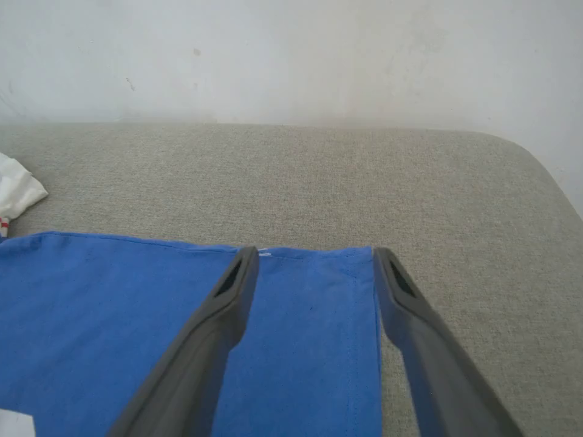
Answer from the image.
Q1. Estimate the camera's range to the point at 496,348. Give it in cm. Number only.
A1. 17.9

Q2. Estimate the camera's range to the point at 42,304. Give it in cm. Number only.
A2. 21.3

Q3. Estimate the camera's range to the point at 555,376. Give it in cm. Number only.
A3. 16.8

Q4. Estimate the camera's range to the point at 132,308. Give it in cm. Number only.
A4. 20.8

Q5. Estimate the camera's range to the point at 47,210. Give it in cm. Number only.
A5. 27.6

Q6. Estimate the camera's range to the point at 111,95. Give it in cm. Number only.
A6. 51.6

